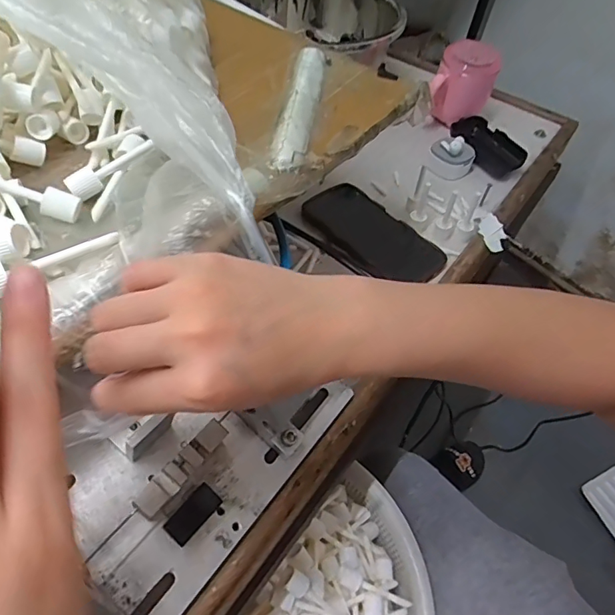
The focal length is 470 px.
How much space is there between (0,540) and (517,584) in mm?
465

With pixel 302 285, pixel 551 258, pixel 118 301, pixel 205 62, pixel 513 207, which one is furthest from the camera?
pixel 551 258

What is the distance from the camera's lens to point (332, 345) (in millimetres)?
218

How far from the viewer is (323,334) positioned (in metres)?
0.215

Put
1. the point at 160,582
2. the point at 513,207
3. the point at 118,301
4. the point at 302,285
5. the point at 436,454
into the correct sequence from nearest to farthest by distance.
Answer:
the point at 118,301, the point at 302,285, the point at 160,582, the point at 513,207, the point at 436,454

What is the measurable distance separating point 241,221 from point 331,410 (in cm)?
18.8

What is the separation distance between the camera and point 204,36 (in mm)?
422

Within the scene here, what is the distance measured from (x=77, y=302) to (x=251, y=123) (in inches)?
8.71

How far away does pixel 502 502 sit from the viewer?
116.1 centimetres

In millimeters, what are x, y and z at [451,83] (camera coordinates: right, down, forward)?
(198, -308, 649)

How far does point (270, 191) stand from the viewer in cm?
32.9

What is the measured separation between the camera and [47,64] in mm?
334

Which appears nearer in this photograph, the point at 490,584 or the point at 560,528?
the point at 490,584

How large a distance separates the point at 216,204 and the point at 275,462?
20.0 centimetres

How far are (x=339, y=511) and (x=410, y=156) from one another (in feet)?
1.517

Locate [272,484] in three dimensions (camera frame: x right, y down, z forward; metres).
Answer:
(-0.026, 0.130, 0.348)

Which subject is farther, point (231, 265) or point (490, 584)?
point (490, 584)

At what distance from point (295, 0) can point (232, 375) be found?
70.4 centimetres

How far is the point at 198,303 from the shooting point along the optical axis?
0.198 m

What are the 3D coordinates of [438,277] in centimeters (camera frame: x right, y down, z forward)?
(14.1, -3.3, 50.9)

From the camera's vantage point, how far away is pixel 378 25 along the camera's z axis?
69.6 centimetres

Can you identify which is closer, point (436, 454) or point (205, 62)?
point (205, 62)

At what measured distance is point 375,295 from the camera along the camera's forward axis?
0.234 meters
